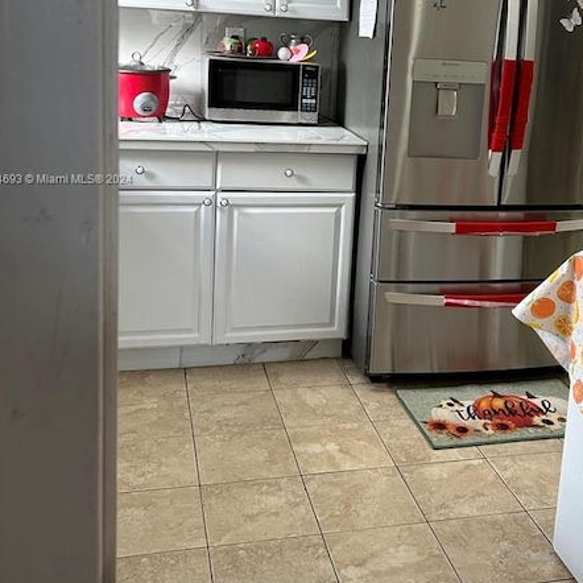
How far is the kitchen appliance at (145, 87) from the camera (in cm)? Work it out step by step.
Opposite edges: (140, 54), (140, 120)
True size ≈ 26.7 cm
Size in the image = 120 - 54 = 66 px
Focal length ≈ 840 px
Distance = focal length * true size / size in the image = 840 * 26.7 / 66 = 339.8 cm
